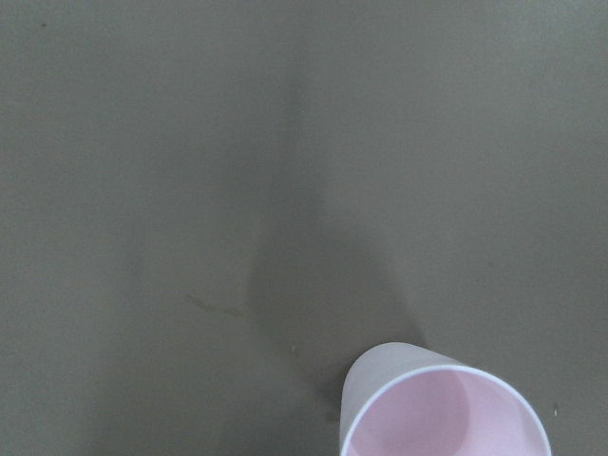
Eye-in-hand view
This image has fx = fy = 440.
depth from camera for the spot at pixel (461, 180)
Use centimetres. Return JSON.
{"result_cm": 24.3}
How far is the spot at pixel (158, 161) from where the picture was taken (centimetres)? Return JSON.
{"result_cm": 24.0}
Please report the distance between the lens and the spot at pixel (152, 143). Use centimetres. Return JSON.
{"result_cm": 24.0}
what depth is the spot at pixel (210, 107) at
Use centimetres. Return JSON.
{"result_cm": 24.1}
